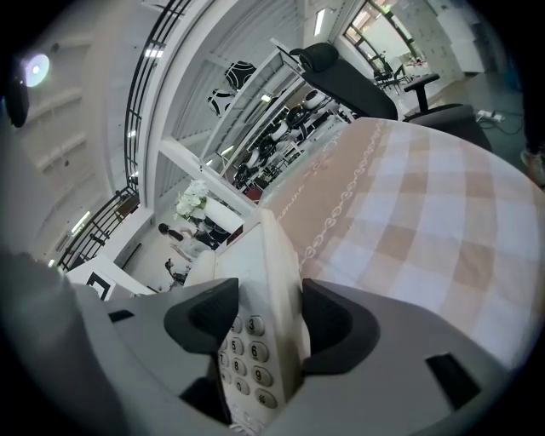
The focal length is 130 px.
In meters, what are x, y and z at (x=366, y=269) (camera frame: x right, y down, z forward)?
(0.087, 0.048, 0.097)

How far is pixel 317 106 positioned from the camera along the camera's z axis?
1113 millimetres

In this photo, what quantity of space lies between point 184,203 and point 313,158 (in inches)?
16.58

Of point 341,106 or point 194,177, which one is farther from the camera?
point 194,177

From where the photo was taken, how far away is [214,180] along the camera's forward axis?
1964 millimetres

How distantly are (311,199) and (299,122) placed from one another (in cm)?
149.0

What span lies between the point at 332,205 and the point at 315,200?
2.02 inches

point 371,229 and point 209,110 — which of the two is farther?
point 209,110

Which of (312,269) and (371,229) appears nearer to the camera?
(371,229)

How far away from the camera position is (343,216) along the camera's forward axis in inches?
6.22

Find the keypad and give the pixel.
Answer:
(238,350)

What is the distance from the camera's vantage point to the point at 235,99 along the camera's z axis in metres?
1.178

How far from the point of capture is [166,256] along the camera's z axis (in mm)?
3372

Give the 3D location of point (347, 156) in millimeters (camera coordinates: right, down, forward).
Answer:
(159, -127, 233)

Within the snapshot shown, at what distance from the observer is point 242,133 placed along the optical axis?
212.47 inches

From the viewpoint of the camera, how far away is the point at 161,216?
3795 mm

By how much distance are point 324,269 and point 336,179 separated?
167 millimetres

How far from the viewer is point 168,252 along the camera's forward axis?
11.348 ft
